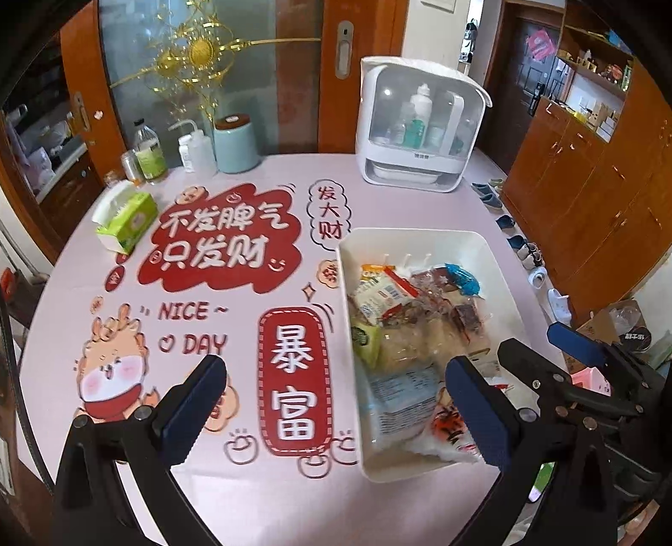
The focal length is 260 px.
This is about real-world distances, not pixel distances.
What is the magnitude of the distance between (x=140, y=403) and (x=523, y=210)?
7.832 feet

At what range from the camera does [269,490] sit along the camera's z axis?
224 mm

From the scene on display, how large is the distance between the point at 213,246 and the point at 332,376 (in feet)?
1.027

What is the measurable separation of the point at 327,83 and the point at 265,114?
188 mm

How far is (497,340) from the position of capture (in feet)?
1.085

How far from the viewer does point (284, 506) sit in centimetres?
21.3

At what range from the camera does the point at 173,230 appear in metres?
0.466

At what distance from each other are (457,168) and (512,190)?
1.797 meters

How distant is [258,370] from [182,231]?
33.5 cm

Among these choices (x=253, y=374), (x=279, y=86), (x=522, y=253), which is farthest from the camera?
(x=522, y=253)

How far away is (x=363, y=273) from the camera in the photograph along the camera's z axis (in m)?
0.399

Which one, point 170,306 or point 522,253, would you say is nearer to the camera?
point 170,306

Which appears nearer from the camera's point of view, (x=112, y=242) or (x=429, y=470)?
(x=429, y=470)

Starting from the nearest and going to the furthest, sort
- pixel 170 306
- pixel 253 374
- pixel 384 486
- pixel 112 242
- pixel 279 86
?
pixel 384 486, pixel 253 374, pixel 170 306, pixel 112 242, pixel 279 86

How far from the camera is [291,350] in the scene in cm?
34.1

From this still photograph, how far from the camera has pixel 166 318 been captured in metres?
0.350

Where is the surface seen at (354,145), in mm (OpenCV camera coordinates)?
(52, -358, 674)

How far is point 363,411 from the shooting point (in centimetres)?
24.9

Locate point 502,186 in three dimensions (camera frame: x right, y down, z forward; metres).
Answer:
(1.586, -0.842, 2.031)

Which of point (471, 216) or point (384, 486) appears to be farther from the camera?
point (471, 216)

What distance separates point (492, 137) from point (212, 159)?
313.5cm

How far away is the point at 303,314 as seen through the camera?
1.235 ft

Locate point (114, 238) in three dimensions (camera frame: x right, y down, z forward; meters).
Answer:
(-0.442, -0.076, 0.380)
